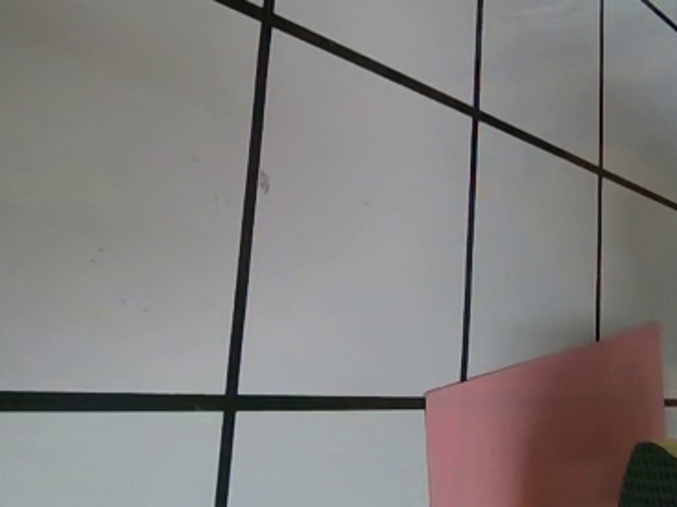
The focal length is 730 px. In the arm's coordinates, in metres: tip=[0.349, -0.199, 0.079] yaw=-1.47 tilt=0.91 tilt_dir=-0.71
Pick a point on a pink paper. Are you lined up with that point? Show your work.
Pink paper: pixel (532, 441)
Where the gripper would land, going straight down: (29, 409)
Error right in the picture ≈ 0.196 m
Error up in the picture ≈ -0.033 m
Picture right, in the arm's axes = (cos(yaw), sin(yaw)) = (cos(-1.47), sin(-1.47)) = (0.101, -0.995)
Picture up, in the arm's axes = (-sin(yaw), cos(yaw)) = (0.995, 0.101)
Move = error right × picture right + error up × picture up = 0.196 × (0.101, -0.995) + (-0.033) × (0.995, 0.101) = (-0.013, -0.198) m
Goal = tip + move = (0.349, -0.199) + (-0.013, -0.198) = (0.336, -0.397) m
Distance to move = √((-0.013)² + (-0.198)²) = 0.198 m
Lined up (within 0.02 m)? 0.198 ≥ 0.02, so no
